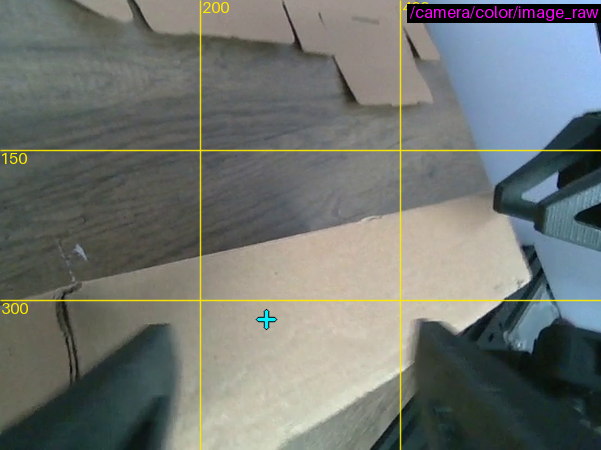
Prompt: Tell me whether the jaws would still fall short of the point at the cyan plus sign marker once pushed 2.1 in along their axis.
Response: no

